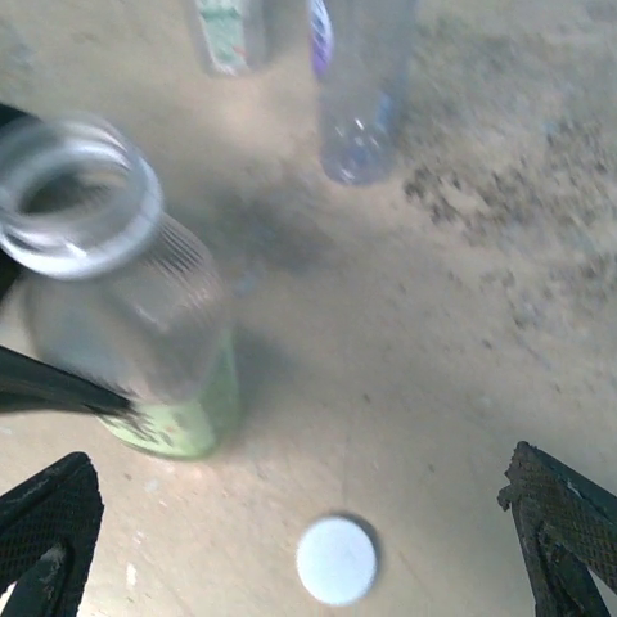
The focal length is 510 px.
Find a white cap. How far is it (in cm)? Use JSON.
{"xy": [337, 559], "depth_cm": 25.2}
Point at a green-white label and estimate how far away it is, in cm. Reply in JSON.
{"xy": [220, 31], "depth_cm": 37.8}
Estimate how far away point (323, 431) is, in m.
0.286
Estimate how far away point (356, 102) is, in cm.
28.9
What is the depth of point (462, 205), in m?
0.348
